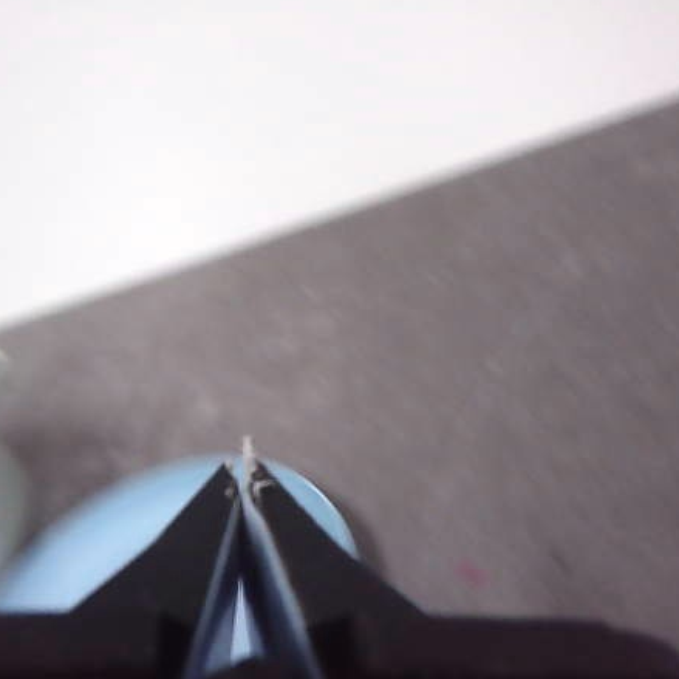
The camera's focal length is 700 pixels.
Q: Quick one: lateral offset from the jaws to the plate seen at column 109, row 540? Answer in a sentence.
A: Laterally, the plate seen at column 109, row 540 lies away from the gripper tips by 7.7cm left.
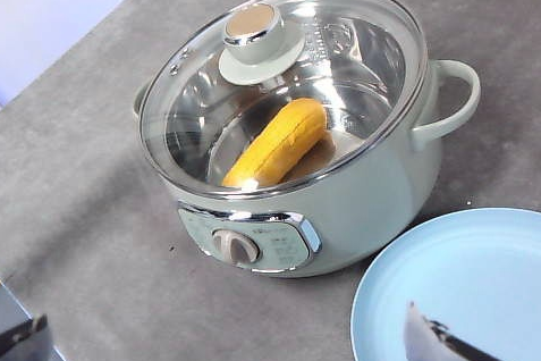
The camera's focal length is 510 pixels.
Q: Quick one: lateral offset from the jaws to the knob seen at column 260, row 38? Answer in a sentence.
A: Laterally, the knob seen at column 260, row 38 lies away from the gripper tips by 2.1cm right.
